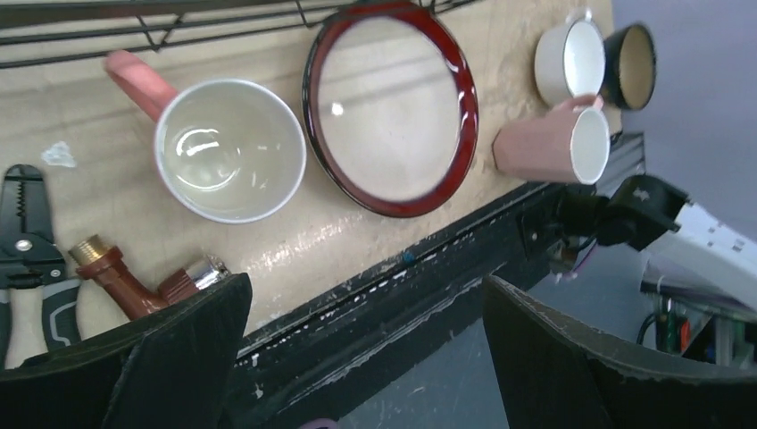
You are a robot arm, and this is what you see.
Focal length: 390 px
A stop to keep the pink mug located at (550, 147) from being dragged toward the gripper should go on which side of the pink mug, left or right, in the camera's view?
left
Tapping the pink mug on its left edge sends it which way, away from the centre or toward the centre of the image?
away from the centre
Pushing it toward the image centre, which direction does the rack located at (54, 33) go: left or right?
right
Hit the rack located at (54, 33) sideways toward the farthest side edge of the frame. Which way is that, left or right?
right
